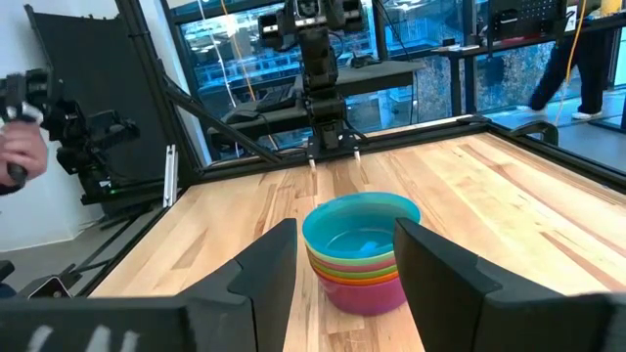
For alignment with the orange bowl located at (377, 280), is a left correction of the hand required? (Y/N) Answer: N
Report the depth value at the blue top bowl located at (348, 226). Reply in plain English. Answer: Around 358 mm.
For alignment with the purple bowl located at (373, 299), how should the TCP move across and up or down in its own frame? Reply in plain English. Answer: Jog 39 mm right and 151 mm down.
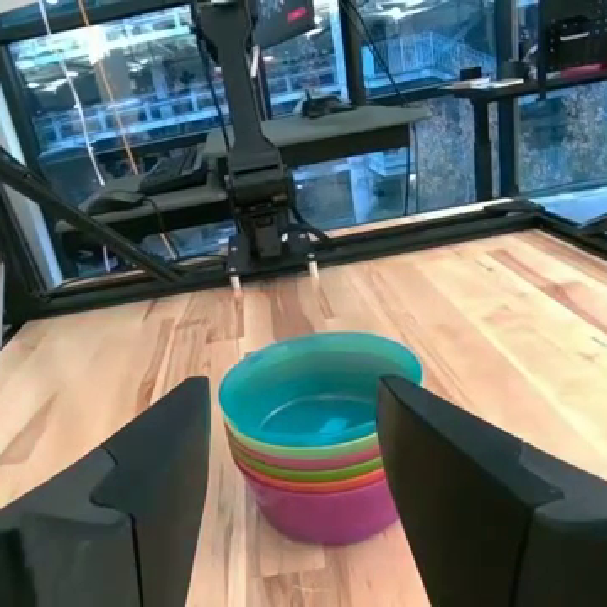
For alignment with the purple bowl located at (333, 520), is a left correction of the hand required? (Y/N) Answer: N
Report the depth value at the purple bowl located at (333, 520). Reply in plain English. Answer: Around 290 mm.
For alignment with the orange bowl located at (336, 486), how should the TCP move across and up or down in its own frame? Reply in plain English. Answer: Jog 34 mm right and 126 mm down.
